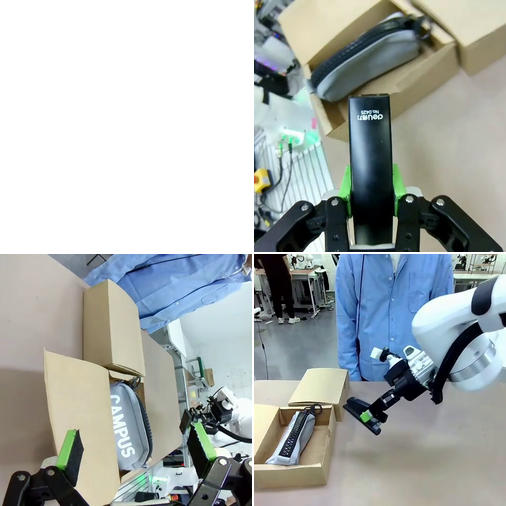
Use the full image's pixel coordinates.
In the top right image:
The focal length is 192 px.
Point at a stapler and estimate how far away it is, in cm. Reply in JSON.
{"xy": [370, 157], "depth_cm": 12.1}
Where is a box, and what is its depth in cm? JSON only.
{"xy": [414, 83], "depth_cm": 27.1}
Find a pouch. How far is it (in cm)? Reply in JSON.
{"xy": [365, 57], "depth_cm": 29.0}
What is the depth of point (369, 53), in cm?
28.5
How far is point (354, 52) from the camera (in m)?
0.279
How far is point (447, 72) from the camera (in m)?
0.282
